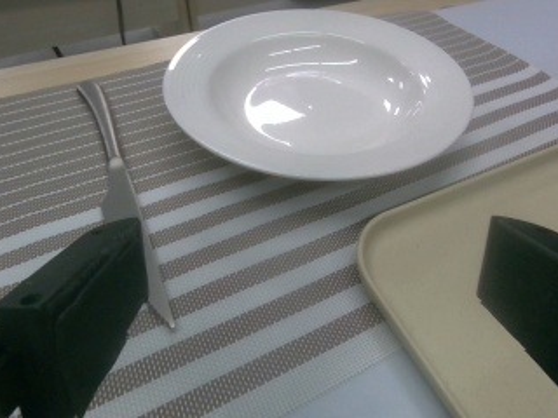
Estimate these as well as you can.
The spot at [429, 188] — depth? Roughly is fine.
24 centimeters
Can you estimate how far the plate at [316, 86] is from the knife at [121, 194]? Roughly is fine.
17 centimeters
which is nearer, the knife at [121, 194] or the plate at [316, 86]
The knife
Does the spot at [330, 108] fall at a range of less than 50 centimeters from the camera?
Yep
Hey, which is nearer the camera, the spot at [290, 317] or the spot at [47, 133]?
The spot at [290, 317]
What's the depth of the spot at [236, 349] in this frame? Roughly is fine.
17 centimeters
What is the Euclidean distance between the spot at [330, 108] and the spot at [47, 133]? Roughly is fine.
21 centimeters
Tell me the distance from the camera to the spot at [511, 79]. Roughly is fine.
33 centimeters
